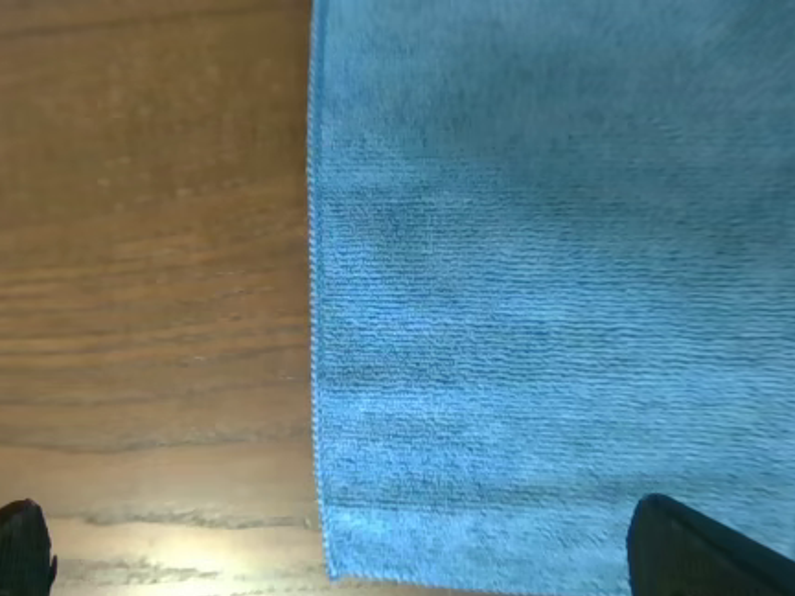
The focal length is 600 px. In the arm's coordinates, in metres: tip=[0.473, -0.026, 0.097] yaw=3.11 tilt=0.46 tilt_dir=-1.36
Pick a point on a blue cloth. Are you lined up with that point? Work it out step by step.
Blue cloth: at (617, 173)
Where the gripper would land: (367, 441)
Gap right in the image ≈ 0.078 m
Gap up in the image ≈ 0.085 m
Image right, in the arm's axes = (cos(yaw), sin(yaw)) = (cos(3.11), sin(3.11)) = (-1.000, 0.032)
Image up, in the arm's axes = (-sin(yaw), cos(yaw)) = (-0.032, -1.000)
Move = gap right × image right + gap up × image up = 0.078 × (-1.000, 0.032) + 0.085 × (-0.032, -1.000) = (-0.081, -0.083) m
Target = tip + move = (0.473, -0.026) + (-0.081, -0.083) = (0.392, -0.109) m
Length of the move = √((-0.081)² + (-0.083)²) = 0.116 m
Lined up (within 0.02 m)? 0.116 ≥ 0.02, so no
